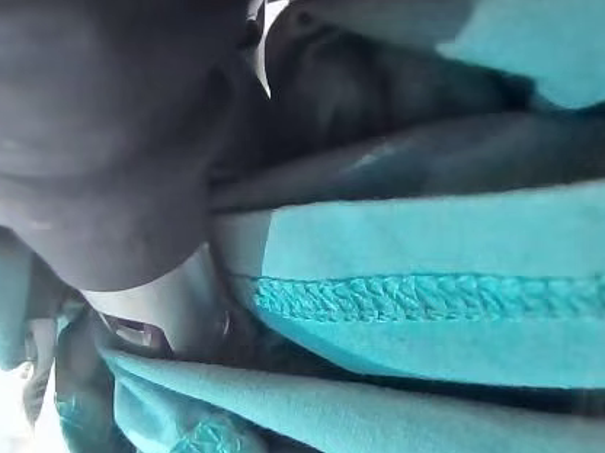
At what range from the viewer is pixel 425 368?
0.227 ft

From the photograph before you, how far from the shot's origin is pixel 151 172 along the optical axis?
6.1cm

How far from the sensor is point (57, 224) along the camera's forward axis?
6.2 cm

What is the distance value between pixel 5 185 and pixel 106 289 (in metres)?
0.024

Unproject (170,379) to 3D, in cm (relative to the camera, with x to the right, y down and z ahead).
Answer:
(-2.3, 2.7, 7.5)

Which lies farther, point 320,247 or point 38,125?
point 320,247

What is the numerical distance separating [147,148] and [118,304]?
31mm

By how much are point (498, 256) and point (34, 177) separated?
0.063m

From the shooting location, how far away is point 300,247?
0.232 ft

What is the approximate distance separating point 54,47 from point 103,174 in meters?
0.018

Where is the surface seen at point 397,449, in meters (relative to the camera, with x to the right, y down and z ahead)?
(0.013, 0.031, 0.063)

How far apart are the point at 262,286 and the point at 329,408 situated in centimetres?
2.2

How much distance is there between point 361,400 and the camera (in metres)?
0.067

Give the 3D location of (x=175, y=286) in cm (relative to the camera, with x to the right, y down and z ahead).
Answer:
(-2.3, 1.1, 7.5)

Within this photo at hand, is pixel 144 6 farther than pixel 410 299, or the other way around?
pixel 410 299

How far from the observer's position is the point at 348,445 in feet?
0.215

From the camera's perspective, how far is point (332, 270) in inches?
2.75

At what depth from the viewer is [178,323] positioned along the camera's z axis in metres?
0.078

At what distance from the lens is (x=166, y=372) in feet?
0.248

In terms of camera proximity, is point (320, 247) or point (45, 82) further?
point (320, 247)

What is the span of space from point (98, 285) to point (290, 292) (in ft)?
0.106
